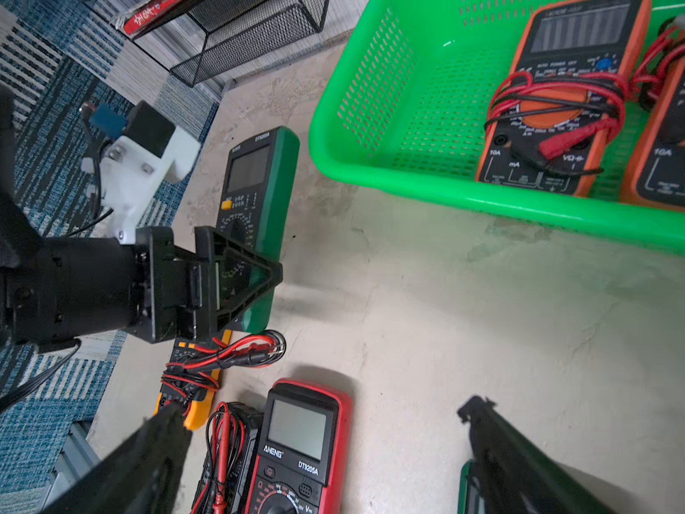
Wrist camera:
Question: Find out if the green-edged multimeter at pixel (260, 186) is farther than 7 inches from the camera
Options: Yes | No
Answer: Yes

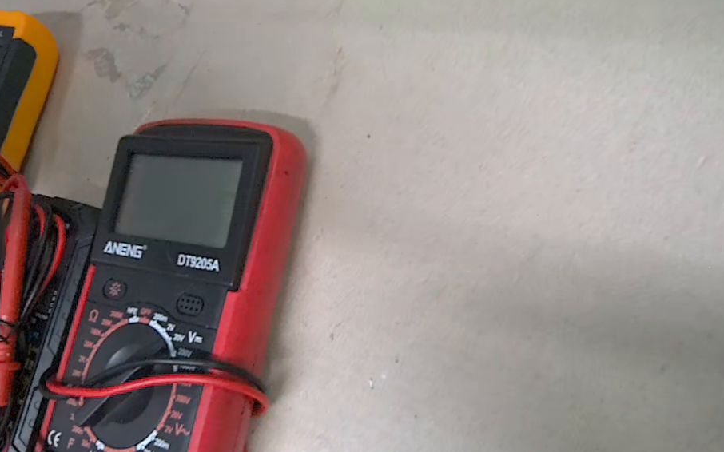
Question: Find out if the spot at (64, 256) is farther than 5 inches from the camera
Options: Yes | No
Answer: Yes

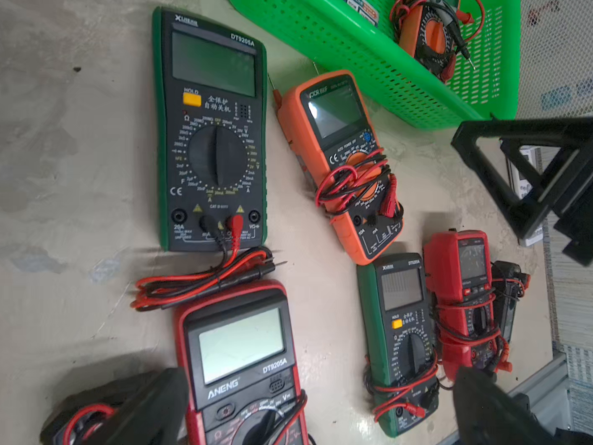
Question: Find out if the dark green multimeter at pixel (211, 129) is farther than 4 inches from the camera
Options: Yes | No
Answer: Yes

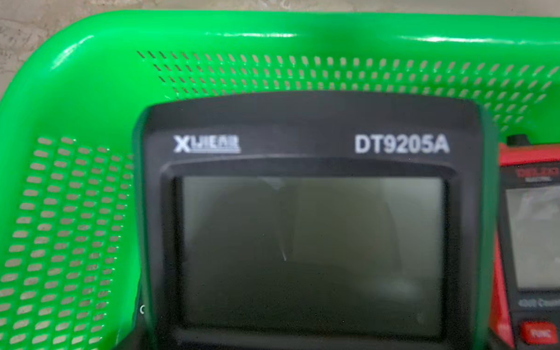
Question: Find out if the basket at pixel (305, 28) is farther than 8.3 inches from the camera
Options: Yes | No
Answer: No

